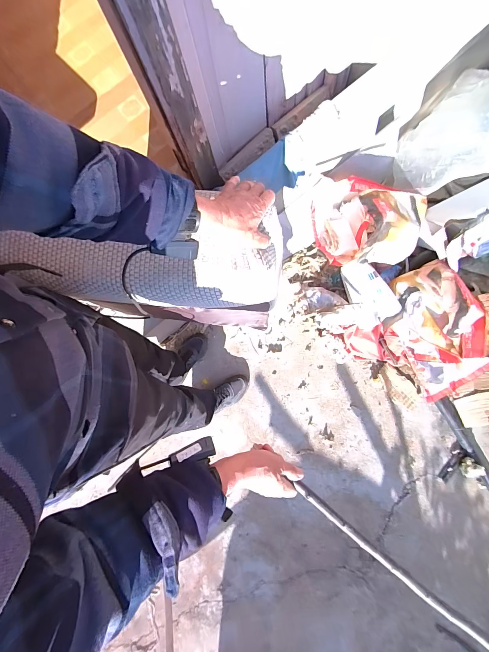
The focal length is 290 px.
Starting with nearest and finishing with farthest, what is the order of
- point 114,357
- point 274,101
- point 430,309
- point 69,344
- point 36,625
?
point 36,625 < point 69,344 < point 114,357 < point 274,101 < point 430,309

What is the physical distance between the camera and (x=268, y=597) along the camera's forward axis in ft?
3.878

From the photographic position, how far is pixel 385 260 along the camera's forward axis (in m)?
1.118

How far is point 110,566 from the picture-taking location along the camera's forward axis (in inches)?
12.24

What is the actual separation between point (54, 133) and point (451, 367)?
51.80 inches

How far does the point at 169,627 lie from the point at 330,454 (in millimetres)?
928

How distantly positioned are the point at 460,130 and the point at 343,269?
605 mm

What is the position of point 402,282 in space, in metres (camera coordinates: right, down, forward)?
(0.623, -0.172, 1.119)

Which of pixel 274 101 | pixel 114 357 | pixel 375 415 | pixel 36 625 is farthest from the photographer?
pixel 375 415

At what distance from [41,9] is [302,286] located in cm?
189.5

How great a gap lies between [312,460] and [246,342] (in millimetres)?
561

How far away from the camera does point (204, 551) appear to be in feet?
3.967

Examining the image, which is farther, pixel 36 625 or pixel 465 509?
pixel 465 509

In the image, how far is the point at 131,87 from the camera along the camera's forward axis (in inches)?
49.23

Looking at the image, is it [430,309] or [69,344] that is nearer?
[69,344]

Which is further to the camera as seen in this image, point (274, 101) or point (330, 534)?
point (330, 534)

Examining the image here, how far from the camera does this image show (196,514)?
374 millimetres

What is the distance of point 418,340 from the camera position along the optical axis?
42.90 inches

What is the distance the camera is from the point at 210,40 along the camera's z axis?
0.622 metres

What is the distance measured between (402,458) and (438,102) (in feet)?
4.881

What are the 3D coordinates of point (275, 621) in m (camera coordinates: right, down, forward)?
(0.126, 1.163, 1.167)

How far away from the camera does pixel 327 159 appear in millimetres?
996

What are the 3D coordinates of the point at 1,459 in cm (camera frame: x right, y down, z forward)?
(-17.1, 9.4, 21.4)
